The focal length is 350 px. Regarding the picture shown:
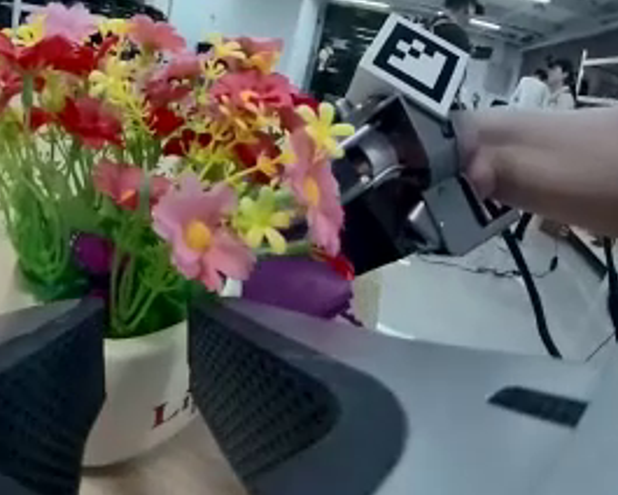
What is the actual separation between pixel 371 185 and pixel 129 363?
16.4 cm

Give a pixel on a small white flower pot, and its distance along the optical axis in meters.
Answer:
(129,388), 0.123 meters

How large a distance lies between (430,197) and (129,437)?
20.7 centimetres

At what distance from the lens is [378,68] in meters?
0.218

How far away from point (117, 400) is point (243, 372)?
0.200ft

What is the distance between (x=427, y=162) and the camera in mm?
216

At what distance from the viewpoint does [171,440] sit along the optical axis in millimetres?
171

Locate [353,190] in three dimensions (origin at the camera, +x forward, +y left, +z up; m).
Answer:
(0.220, -0.027, 0.033)

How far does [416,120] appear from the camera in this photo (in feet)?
0.697

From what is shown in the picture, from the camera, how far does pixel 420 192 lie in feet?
0.770

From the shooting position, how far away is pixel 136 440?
142mm

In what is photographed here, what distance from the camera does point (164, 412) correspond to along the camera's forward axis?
0.144 metres

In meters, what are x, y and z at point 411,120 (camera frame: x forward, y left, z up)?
(0.211, -0.063, 0.070)

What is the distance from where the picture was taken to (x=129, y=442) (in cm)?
14.1
